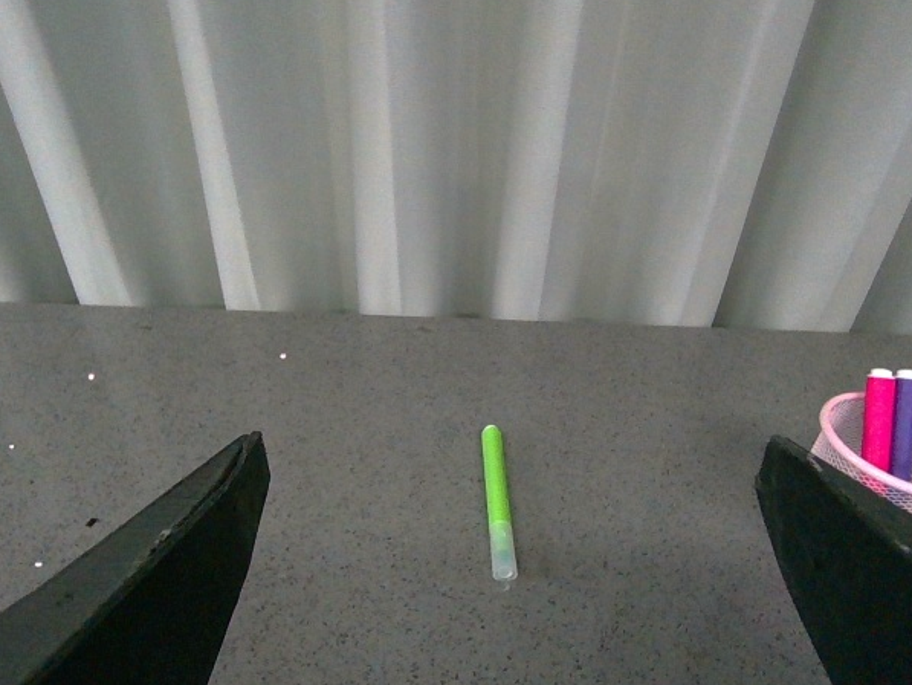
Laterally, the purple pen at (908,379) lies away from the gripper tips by twenty-nine centimetres right.
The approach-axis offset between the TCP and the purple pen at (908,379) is twenty-four centimetres.
